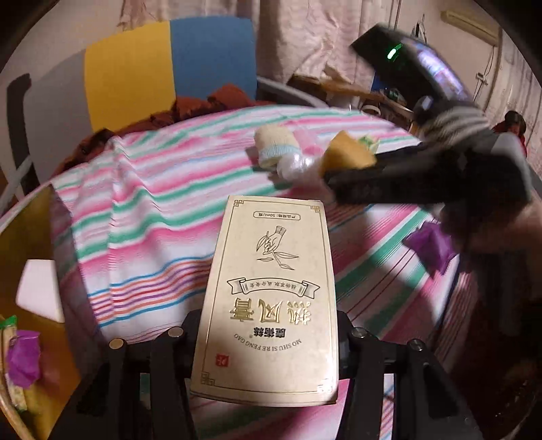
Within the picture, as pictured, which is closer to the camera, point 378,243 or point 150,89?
point 378,243

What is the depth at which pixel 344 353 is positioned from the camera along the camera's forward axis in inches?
2.71

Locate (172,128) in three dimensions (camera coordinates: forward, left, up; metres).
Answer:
(0.316, 0.170, 0.198)

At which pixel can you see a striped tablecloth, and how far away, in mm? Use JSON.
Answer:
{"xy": [163, 210], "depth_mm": 195}

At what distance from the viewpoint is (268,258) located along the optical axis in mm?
93

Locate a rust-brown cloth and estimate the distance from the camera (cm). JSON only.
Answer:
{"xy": [203, 105], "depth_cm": 40.7}

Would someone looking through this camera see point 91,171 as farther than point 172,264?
Yes

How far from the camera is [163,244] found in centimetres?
16.4

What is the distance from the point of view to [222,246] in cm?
9.7

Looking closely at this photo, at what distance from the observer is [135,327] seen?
0.394 ft

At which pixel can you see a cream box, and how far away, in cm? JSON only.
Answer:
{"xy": [271, 298], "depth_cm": 8.2}

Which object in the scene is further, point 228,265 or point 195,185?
point 195,185

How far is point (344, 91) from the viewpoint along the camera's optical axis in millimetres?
740

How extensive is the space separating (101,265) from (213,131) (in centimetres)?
27.9

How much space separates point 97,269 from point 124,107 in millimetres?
783

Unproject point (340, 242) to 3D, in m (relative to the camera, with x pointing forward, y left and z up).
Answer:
(0.195, -0.072, -0.006)

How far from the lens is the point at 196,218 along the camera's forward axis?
0.199m

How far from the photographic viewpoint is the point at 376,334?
13.7cm

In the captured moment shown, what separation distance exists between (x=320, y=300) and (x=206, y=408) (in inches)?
3.99

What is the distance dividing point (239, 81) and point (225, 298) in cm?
95.7
